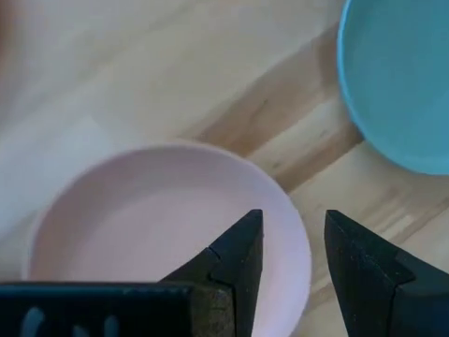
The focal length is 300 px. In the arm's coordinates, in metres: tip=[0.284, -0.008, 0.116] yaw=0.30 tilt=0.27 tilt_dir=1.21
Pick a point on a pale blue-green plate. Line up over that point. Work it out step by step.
Pale blue-green plate: at (448, 62)
Going straight down, the gripper lands at: (259, 176)
Gap right in the image ~ 0.158 m
Gap up in the image ~ 0.088 m
Image right, in the arm's axes = (cos(yaw), sin(yaw)) = (cos(0.30), sin(0.30)) = (0.955, 0.296)
Image up, in the arm's axes = (-sin(yaw), cos(yaw)) = (-0.296, 0.955)
Move = gap right * image right + gap up * image up = 0.158 * (0.955, 0.296) + 0.088 * (-0.296, 0.955) = (0.125, 0.131) m
Goal = tip + move = (0.284, -0.008) + (0.125, 0.131) = (0.409, 0.123) m
Distance to move = sqrt(0.125**2 + 0.131**2) = 0.181 m
Lined up before the move (within 0.02 m)? 0.181 >= 0.02, so no
